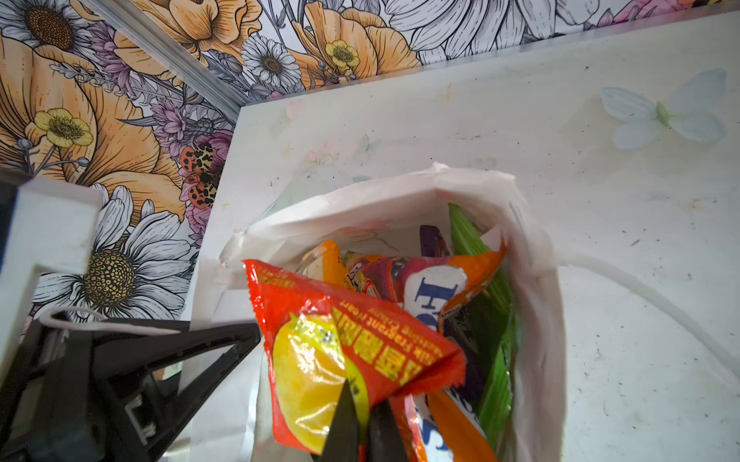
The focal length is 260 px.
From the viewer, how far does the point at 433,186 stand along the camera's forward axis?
129mm

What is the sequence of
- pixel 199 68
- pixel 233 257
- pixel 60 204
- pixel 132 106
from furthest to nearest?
pixel 199 68, pixel 132 106, pixel 233 257, pixel 60 204

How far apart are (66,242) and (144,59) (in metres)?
0.645

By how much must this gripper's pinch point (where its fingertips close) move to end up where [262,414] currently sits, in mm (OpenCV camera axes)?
(-71, 63, 91)

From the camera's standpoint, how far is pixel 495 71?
0.392 metres

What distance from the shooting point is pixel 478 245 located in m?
0.148

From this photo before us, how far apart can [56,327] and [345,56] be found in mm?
531

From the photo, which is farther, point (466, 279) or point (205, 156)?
point (205, 156)

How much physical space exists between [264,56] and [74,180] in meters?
0.402

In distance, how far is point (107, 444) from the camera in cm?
11.8

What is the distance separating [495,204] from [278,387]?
0.114 meters

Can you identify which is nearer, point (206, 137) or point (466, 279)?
point (466, 279)

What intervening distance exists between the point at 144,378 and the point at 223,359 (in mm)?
44

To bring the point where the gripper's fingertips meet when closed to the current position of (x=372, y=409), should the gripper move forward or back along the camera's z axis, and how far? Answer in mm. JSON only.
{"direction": "back", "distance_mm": 19}

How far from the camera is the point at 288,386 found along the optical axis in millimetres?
90

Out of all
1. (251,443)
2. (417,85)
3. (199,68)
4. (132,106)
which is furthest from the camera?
(199,68)

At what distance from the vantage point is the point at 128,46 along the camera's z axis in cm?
50.2

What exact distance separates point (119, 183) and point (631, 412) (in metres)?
0.828

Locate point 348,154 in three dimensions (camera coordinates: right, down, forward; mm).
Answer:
(-25, -154, 478)

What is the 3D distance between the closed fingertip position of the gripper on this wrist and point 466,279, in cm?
7.2

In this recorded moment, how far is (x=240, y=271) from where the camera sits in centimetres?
16.8

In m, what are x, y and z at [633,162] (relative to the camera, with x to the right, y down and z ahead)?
(0.309, -0.088, 0.296)

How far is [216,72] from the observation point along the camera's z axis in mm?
606

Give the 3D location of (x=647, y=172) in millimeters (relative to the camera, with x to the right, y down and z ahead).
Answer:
(317, -76, 289)

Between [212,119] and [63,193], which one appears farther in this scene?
[212,119]

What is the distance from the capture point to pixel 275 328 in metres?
0.095

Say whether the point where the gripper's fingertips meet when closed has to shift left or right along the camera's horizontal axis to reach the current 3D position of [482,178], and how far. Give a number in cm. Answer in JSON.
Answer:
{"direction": "right", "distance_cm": 5.2}
